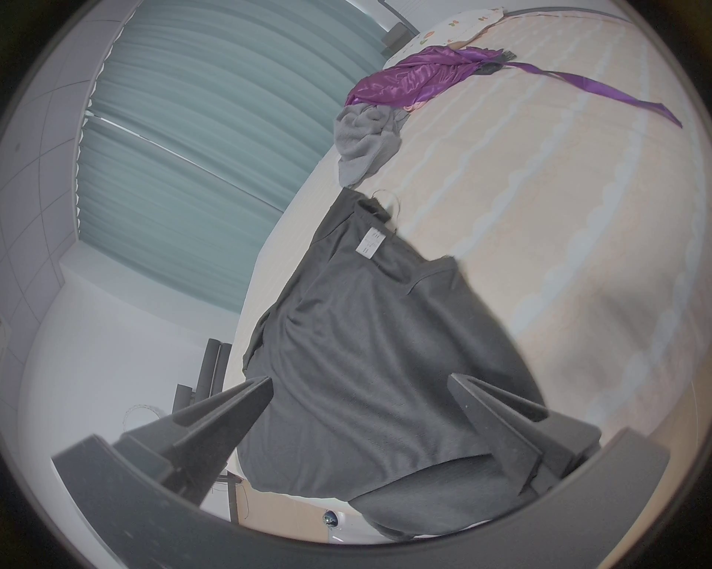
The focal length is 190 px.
The picture puts point 383,205 at a depth of 0.276 m.
In the depth comparison of point 343,324 and point 462,211, the closer one is point 462,211.
From the lens, point 502,302 is about 0.114 m away.
Of point 264,260 and point 406,455, the more distant from the viewpoint is point 264,260.
The 3D distance between point 264,260 and point 502,302 comes to 1.180 m.
